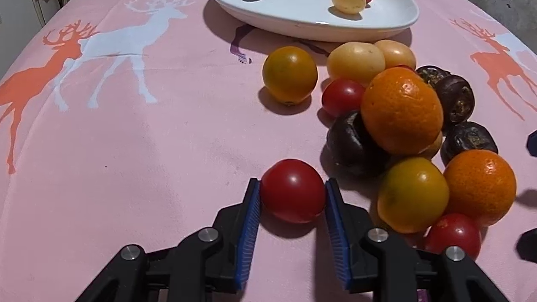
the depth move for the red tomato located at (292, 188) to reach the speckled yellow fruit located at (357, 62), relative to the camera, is farther
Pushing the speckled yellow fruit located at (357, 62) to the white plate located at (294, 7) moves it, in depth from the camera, farther
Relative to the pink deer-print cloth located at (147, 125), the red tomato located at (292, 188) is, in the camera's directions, 95mm right, 26mm down and 44mm back.
